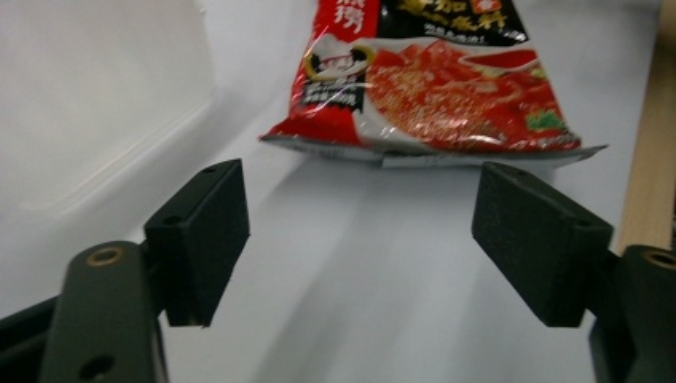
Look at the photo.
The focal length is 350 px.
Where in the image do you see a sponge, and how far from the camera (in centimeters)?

I'd need a view that shows the sponge, and this one doesn't.

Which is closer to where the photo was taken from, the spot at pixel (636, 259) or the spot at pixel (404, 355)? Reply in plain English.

Looks like the spot at pixel (636, 259).

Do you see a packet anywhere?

yes

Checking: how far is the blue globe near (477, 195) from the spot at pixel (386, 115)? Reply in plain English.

This image doesn't seem to have a blue globe in it.

